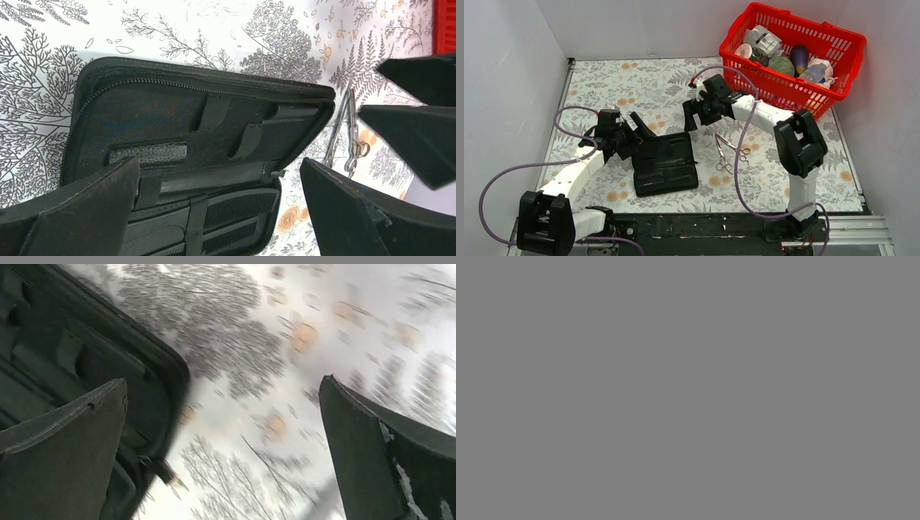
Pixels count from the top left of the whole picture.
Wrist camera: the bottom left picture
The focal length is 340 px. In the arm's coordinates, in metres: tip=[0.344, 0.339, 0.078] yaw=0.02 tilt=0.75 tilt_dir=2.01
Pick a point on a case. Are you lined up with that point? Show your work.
Case: pixel (35, 349)
Spot straight below the gripper: (260, 357)
Error right in the image: about -0.170 m
Error up in the image: about -0.006 m, after correcting for the viewing angle (in raw pixels, the point is above the landing spot)
Image right, in the arm's axes = (cos(yaw), sin(yaw)) = (cos(0.02), sin(0.02)) = (1.000, 0.020)
Image up, in the arm's axes = (-sin(yaw), cos(yaw)) = (-0.020, 1.000)
Move = error right * image right + error up * image up = -0.170 * (1.000, 0.020) + (-0.006) * (-0.020, 1.000) = (-0.170, -0.009) m
Target = tip + move = (0.344, 0.339) + (-0.170, -0.009) = (0.174, 0.330) m
Distance to move = sqrt((-0.170)^2 + (-0.009)^2) = 0.170 m
Lined up (within 0.02 m)? 0.170 >= 0.02, so no
